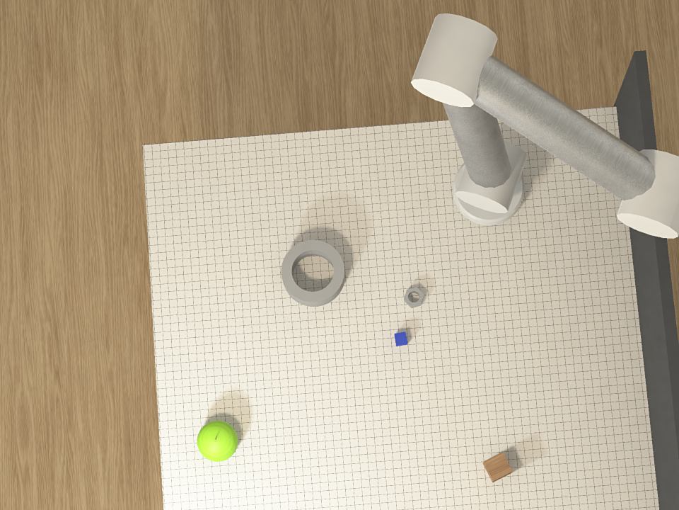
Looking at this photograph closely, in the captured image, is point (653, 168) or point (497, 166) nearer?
point (653, 168)

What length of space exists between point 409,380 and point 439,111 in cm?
113.4

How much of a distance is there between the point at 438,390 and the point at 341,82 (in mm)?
1208

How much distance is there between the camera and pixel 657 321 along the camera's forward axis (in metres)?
3.403

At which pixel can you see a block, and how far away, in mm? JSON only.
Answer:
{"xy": [400, 338], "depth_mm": 3622}

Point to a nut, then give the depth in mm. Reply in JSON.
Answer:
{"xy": [418, 293], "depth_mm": 3644}

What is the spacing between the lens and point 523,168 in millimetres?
3565

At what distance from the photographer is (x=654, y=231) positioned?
10.192 feet

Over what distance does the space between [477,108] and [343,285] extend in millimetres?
651

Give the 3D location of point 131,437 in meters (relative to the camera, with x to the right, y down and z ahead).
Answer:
(-0.462, 0.404, 4.484)

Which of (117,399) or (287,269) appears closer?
(287,269)

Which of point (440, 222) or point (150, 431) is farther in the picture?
point (150, 431)

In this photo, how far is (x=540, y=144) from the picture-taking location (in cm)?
303.4

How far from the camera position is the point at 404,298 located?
11.941ft

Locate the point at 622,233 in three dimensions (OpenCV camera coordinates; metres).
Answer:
(0.513, -0.039, 3.669)

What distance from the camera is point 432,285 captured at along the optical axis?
3.660 m

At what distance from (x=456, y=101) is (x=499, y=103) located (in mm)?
65

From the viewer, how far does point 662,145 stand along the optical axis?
4581mm

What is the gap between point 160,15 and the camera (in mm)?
4678
